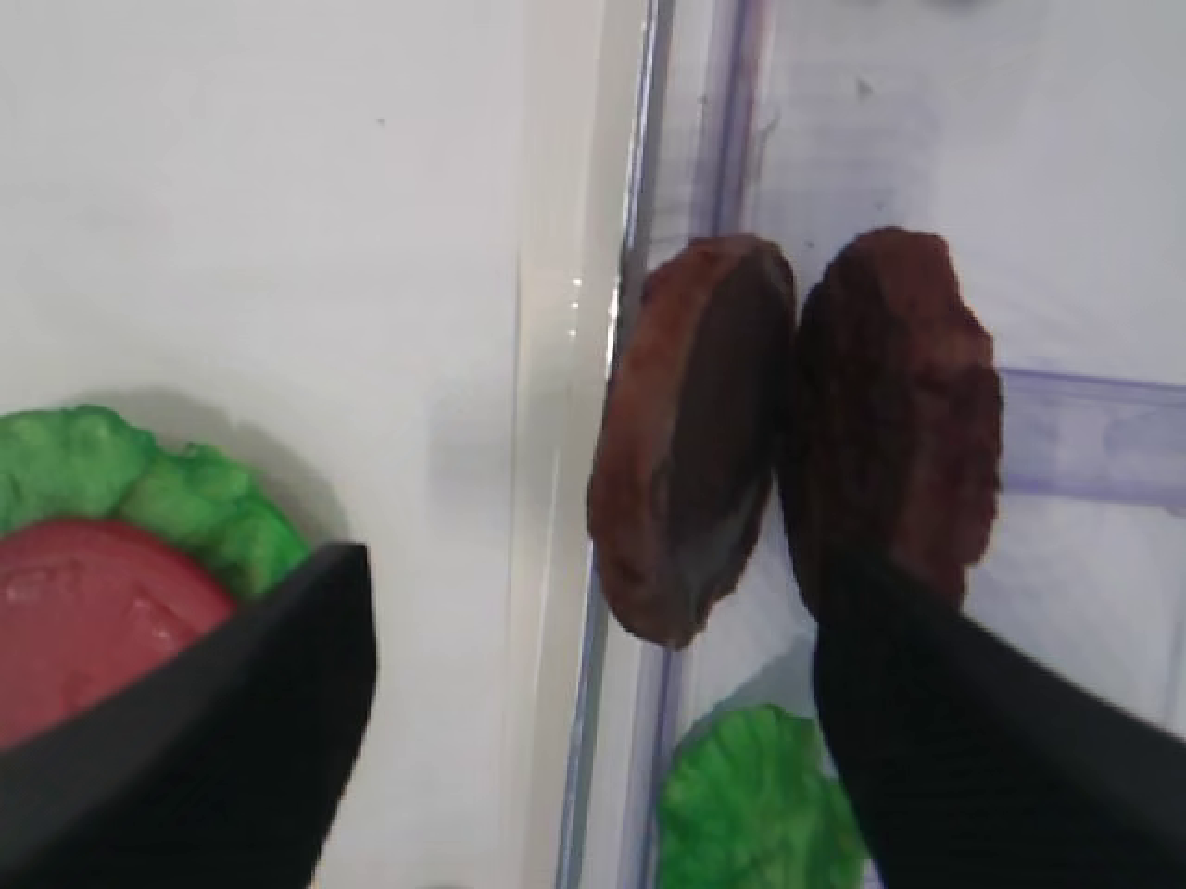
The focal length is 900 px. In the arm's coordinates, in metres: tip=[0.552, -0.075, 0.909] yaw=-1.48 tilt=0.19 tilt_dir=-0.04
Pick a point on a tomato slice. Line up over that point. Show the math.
Tomato slice: pixel (100, 601)
Spot straight below the gripper: (587, 510)
Error right in the picture ≈ -0.112 m
Error up in the picture ≈ -0.036 m
Picture right, in the arm's axes = (cos(yaw), sin(yaw)) = (cos(-1.48), sin(-1.48)) = (0.091, -0.996)
Picture up, in the arm's axes = (-sin(yaw), cos(yaw)) = (0.996, 0.091)
Move = error right × picture right + error up × picture up = -0.112 × (0.091, -0.996) + (-0.036) × (0.996, 0.091) = (-0.046, 0.108) m
Target = tip + move = (0.552, -0.075) + (-0.046, 0.108) = (0.506, 0.033) m
Length of the move = √((-0.046)² + 0.108²) = 0.117 m
Already lined up (within 0.02 m)? 0.117 ≥ 0.02, so no
